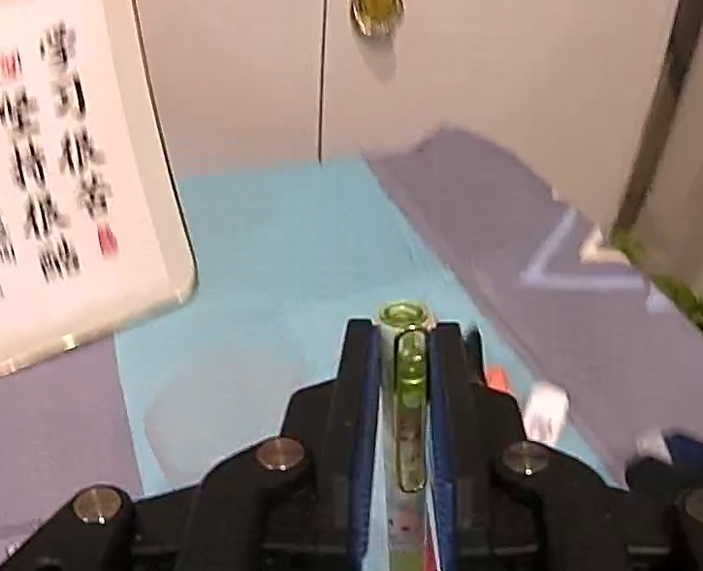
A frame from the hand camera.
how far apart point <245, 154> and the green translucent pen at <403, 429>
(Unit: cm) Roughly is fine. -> 65 cm
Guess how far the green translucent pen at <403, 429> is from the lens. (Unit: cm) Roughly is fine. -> 12 cm
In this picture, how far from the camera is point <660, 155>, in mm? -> 929 mm
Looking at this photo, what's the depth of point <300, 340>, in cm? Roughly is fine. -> 40 cm
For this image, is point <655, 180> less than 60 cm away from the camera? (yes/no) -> no
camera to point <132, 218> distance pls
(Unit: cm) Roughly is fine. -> 38 cm
